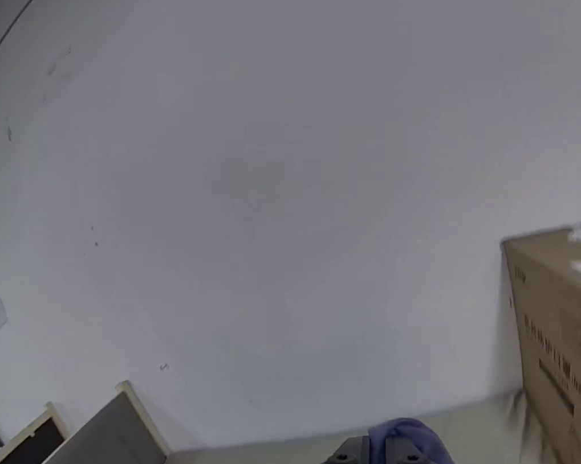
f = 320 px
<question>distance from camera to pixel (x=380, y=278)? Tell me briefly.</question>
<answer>From where the picture was taken, pixel (x=380, y=278) is about 87.5 centimeters away.</answer>
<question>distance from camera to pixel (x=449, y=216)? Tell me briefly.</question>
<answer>From where the picture was taken, pixel (x=449, y=216) is about 80.1 centimeters away.</answer>
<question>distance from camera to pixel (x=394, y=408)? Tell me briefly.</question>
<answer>From where the picture was taken, pixel (x=394, y=408) is about 90.1 centimeters away.</answer>
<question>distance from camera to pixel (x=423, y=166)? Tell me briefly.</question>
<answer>From where the picture was taken, pixel (x=423, y=166) is about 80.9 centimeters away.</answer>
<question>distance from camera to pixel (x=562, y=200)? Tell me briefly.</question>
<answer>From where the picture was taken, pixel (x=562, y=200) is about 69.1 centimeters away.</answer>
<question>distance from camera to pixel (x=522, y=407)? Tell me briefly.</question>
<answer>From where the picture was taken, pixel (x=522, y=407) is about 67.2 centimeters away.</answer>
